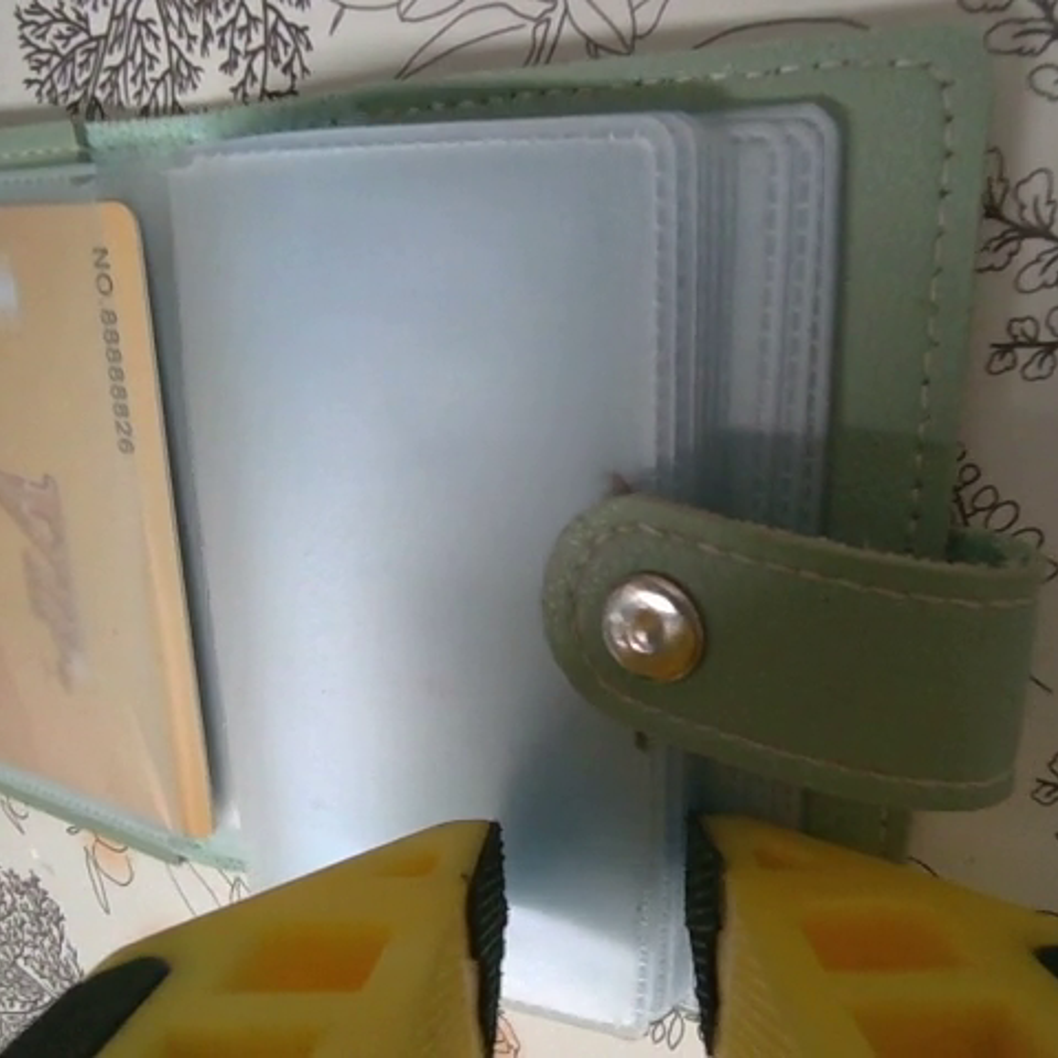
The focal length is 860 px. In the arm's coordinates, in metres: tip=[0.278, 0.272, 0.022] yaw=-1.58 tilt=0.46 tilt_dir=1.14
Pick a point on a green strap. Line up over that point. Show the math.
Green strap: pixel (858, 673)
Where the gripper would land: (594, 856)
Error right in the picture: about 0.026 m
Error up in the picture: about 0.029 m
Picture right, in the arm's axes = (cos(yaw), sin(yaw)) = (cos(-1.58), sin(-1.58)) = (-0.009, -1.000)
Picture up, in the arm's axes = (-sin(yaw), cos(yaw)) = (1.000, -0.009)
Move = error right * picture right + error up * picture up = 0.026 * (-0.009, -1.000) + 0.029 * (1.000, -0.009) = (0.029, -0.026) m
New position = tip + move = (0.278, 0.272) + (0.029, -0.026) = (0.307, 0.246) m
Distance to move = sqrt(0.029^2 + (-0.026)^2) = 0.039 m
Lined up already (within 0.02 m)? 0.039 >= 0.02, so no
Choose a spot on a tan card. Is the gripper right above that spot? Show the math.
Tan card: pixel (16, 303)
Where the gripper would land: (594, 856)
Error right in the picture: about -0.080 m
Error up in the picture: about 0.059 m
Picture right, in the arm's axes = (cos(yaw), sin(yaw)) = (cos(-1.58), sin(-1.58)) = (-0.009, -1.000)
Picture up, in the arm's axes = (-sin(yaw), cos(yaw)) = (1.000, -0.009)
Move = error right * picture right + error up * picture up = -0.080 * (-0.009, -1.000) + 0.059 * (1.000, -0.009) = (0.060, 0.079) m
New position = tip + move = (0.278, 0.272) + (0.060, 0.079) = (0.338, 0.351) m
Distance to move = sqrt(0.060^2 + 0.079^2) = 0.099 m
Lined up (within 0.02 m)? 0.099 >= 0.02, so no
